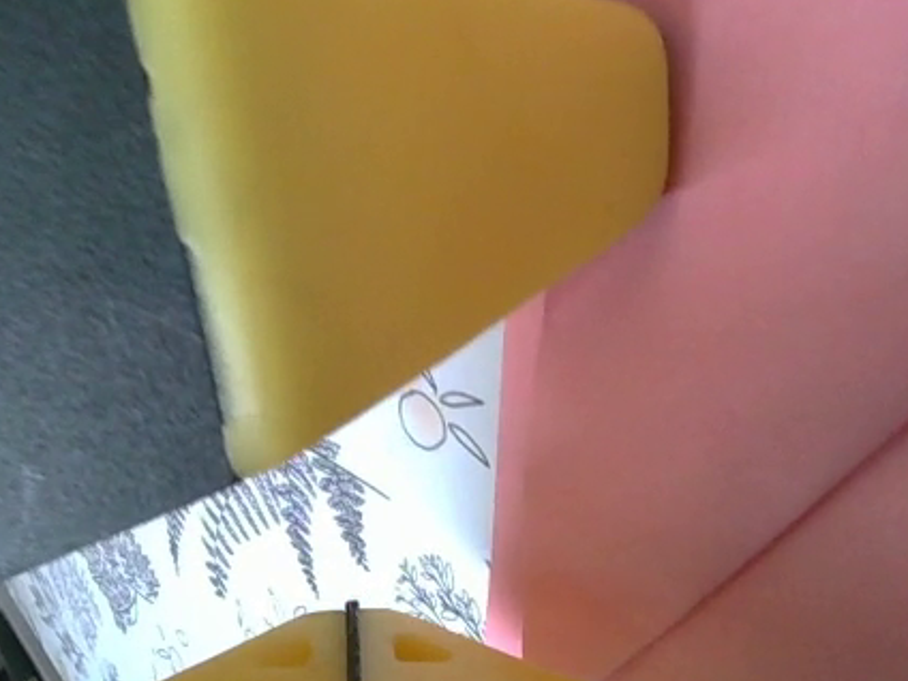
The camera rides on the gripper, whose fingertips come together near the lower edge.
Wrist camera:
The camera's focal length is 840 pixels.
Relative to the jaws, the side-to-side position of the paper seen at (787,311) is 33 mm to the right.
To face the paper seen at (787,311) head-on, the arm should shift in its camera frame up.
